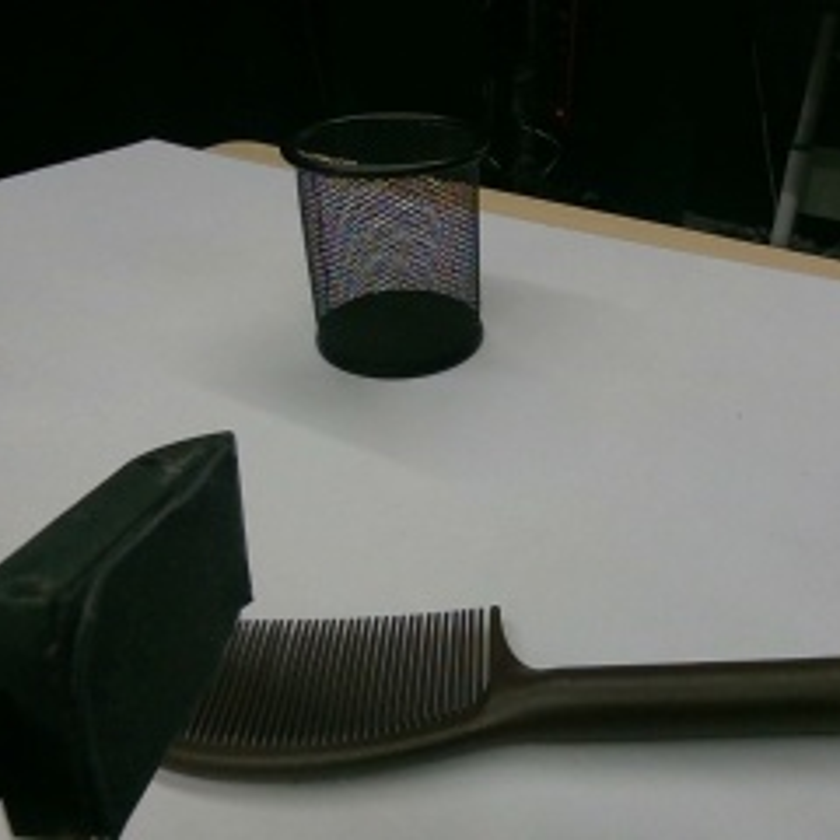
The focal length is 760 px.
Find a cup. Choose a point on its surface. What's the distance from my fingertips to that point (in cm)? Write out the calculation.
Where the fingertips would meet: pixel (562, 463), depth ≈ 11.2 cm
Cup: pixel (386, 211), depth ≈ 30.7 cm
Ahead = object depth − fingertip depth = 30.7 − 11.2 = 19.5 cm
Right of the fingertips ≈ -5.5 cm
Down from the fingertips ≈ -9.0 cm
Total distance = √(ahead² + right² + down²) = √(19.5² + (-5.5)² + (-9.0)²) = 22.2 cm
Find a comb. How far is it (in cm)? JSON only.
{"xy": [341, 694], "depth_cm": 20.8}
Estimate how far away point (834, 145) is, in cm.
162.6
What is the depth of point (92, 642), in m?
0.06
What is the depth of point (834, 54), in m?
1.47
